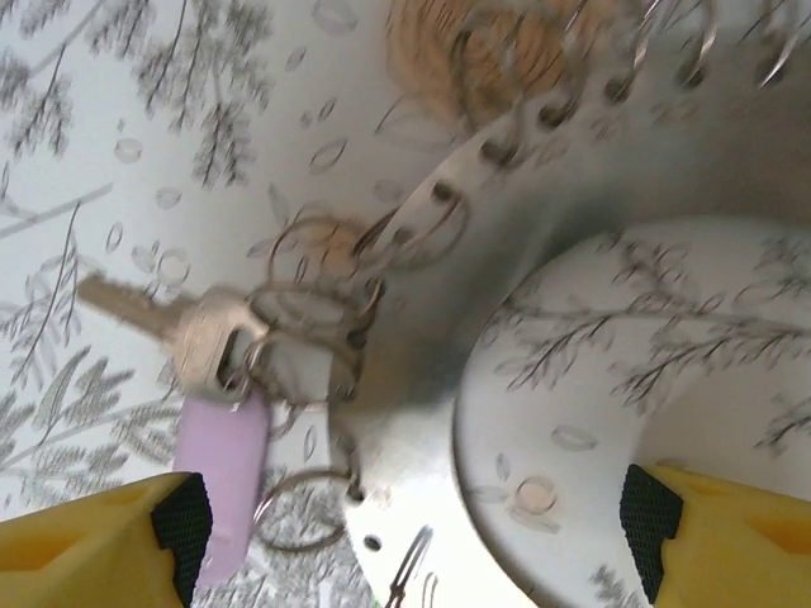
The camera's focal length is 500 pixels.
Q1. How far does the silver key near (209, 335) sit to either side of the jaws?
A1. Left: 47 millimetres

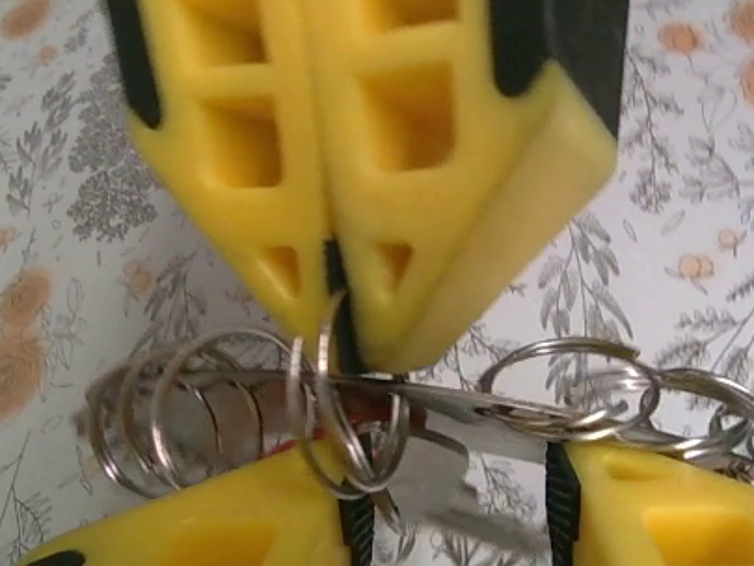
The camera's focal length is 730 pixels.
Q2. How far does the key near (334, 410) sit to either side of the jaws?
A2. Left: 14 millimetres

